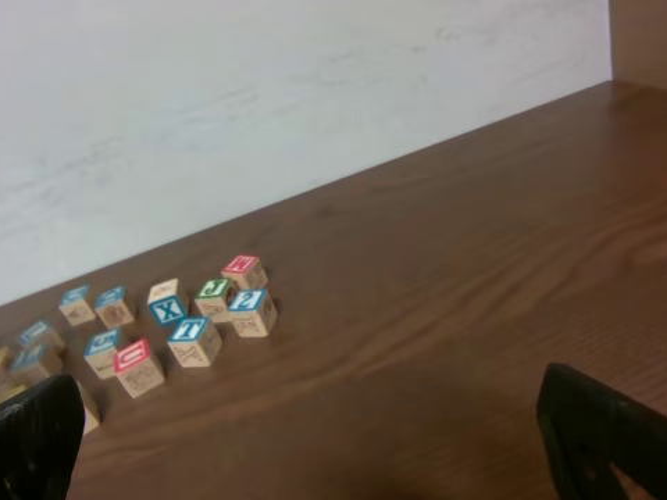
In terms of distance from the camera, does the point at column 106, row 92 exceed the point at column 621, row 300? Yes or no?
yes
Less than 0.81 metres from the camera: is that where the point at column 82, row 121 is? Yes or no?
yes
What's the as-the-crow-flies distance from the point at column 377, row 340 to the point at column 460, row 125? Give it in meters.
0.403 metres
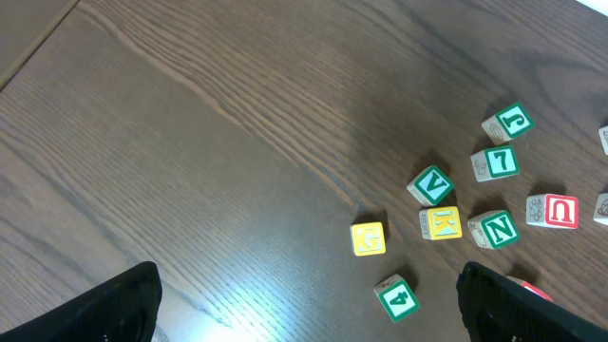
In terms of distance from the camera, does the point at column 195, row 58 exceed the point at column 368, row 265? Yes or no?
yes
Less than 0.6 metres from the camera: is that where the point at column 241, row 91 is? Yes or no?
yes
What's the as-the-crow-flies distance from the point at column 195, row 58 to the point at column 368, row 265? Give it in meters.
0.322 metres
